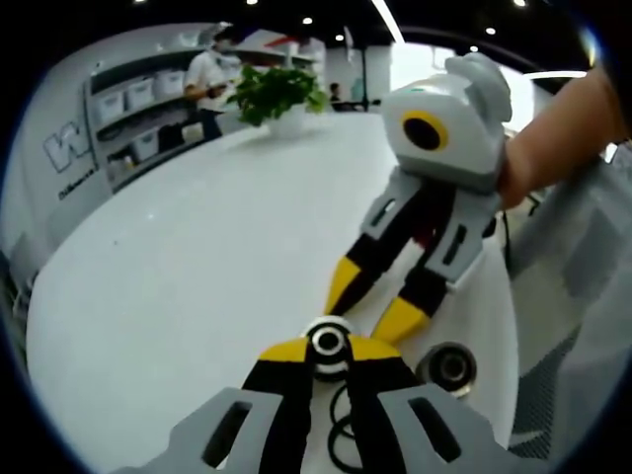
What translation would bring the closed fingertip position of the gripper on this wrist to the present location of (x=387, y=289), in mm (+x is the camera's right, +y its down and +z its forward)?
(52, -18, 58)

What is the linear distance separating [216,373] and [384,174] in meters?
0.393

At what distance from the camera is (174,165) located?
65.6 centimetres

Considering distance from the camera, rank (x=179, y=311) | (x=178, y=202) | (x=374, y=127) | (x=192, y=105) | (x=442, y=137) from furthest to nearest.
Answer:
(x=192, y=105), (x=374, y=127), (x=178, y=202), (x=179, y=311), (x=442, y=137)

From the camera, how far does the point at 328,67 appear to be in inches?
139.83

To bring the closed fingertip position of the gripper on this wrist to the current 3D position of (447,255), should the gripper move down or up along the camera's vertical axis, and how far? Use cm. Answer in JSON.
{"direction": "up", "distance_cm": 5.2}

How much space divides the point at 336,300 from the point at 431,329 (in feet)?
0.263

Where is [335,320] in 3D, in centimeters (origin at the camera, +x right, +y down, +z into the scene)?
(0.7, 5.1, 13.1)

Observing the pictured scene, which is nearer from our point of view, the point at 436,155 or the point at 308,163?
the point at 436,155

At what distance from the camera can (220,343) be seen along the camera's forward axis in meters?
0.138

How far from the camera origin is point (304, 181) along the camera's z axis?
360 mm

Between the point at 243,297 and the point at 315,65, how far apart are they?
4.594 m

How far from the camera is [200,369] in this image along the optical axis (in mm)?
118

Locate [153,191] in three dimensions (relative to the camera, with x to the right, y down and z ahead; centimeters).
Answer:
(-49.4, -15.1, 44.8)

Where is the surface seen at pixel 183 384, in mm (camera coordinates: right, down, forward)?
(-107, 108, 106)

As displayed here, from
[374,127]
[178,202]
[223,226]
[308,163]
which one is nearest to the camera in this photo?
[223,226]

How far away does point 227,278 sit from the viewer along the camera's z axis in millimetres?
192

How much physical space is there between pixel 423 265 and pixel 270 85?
2.291 feet

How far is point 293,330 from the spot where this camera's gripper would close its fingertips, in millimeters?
43

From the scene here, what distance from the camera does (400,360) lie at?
7.8cm

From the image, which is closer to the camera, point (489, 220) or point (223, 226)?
point (489, 220)

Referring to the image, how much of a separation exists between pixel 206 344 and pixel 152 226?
28.7 centimetres

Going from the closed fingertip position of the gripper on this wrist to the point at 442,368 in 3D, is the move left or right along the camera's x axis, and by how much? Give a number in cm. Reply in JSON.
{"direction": "right", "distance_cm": 6.9}

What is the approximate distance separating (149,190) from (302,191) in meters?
0.526

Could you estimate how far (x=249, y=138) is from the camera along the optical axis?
79.9cm

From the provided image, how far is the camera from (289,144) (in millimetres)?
607

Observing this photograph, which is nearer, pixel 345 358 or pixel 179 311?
pixel 345 358
